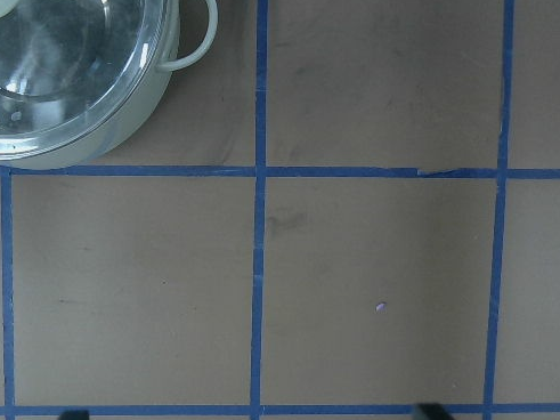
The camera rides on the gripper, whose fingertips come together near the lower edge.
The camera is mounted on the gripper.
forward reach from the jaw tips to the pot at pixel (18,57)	24.3 cm
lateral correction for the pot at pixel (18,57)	Left
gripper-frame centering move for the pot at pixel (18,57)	Left 15.2 cm; up 15.8 cm
